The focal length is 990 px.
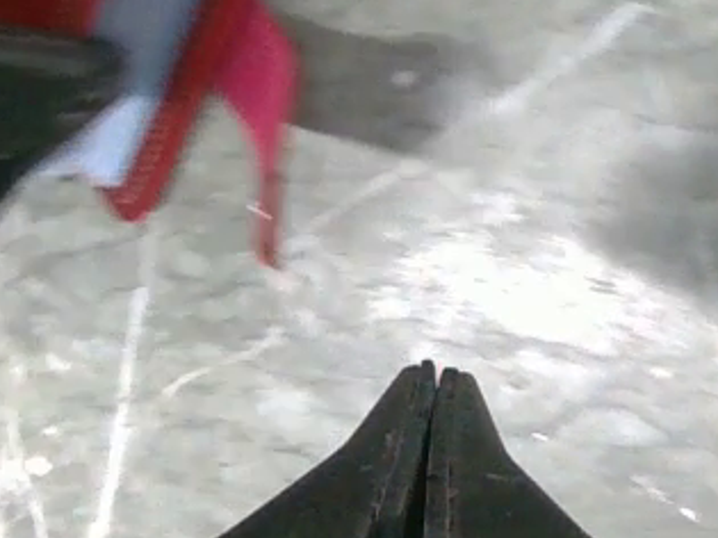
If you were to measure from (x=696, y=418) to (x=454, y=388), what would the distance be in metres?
0.06

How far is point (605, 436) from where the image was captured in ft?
0.60

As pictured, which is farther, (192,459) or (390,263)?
(192,459)

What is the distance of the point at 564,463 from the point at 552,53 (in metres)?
0.08

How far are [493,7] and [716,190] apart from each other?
0.05 meters

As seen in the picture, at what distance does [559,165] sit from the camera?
0.17 m

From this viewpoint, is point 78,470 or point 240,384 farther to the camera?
point 78,470

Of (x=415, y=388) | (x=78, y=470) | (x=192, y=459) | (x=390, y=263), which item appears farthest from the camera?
(x=78, y=470)

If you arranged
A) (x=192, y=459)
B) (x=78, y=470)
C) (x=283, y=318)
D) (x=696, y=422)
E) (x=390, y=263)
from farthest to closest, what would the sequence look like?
1. (x=78, y=470)
2. (x=192, y=459)
3. (x=283, y=318)
4. (x=390, y=263)
5. (x=696, y=422)

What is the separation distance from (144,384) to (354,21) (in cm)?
11.3

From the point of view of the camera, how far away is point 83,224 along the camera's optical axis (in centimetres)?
24.6

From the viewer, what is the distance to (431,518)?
0.288 ft

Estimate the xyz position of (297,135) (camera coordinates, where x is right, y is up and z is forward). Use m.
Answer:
(-0.012, 0.027, 0.200)

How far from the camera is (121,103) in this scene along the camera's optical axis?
0.20 metres

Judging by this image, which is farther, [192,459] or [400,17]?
[192,459]

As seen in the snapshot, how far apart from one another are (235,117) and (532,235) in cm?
6.9

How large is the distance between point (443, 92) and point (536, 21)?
0.02 m

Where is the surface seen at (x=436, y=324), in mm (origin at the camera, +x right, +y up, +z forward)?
(16, -11, 196)

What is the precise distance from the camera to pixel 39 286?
26.4cm

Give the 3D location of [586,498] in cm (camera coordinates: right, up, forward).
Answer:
(4.5, -4.5, 18.9)

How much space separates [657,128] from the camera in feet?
0.52

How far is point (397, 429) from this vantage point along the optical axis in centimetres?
11.5

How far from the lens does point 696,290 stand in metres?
0.16
